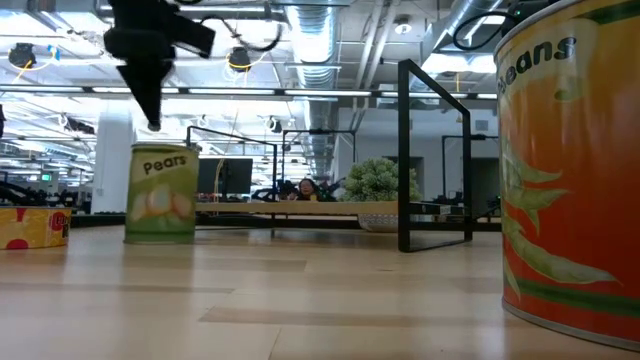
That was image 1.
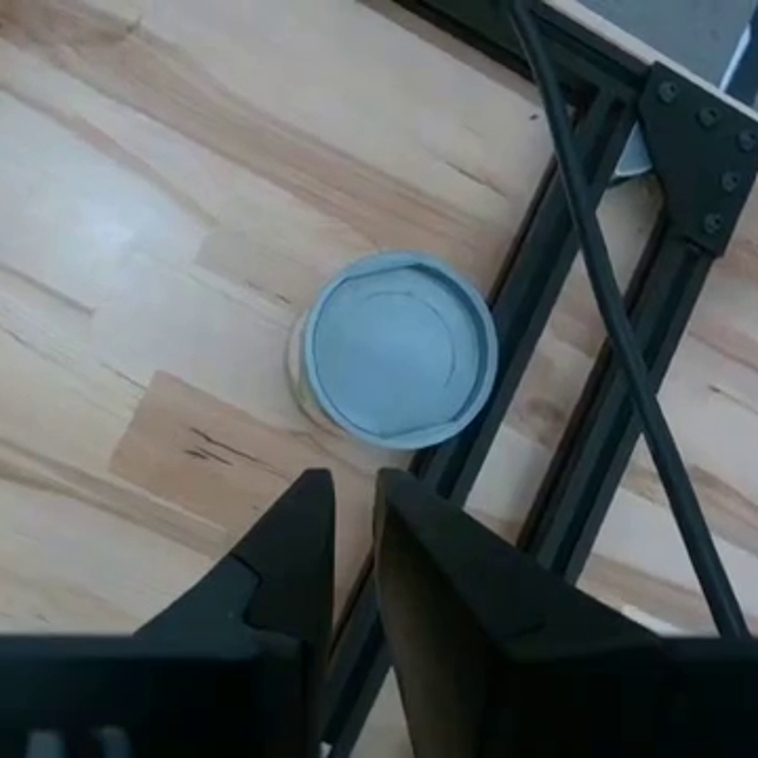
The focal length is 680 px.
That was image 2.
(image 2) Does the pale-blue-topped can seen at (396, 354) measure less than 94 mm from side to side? Yes
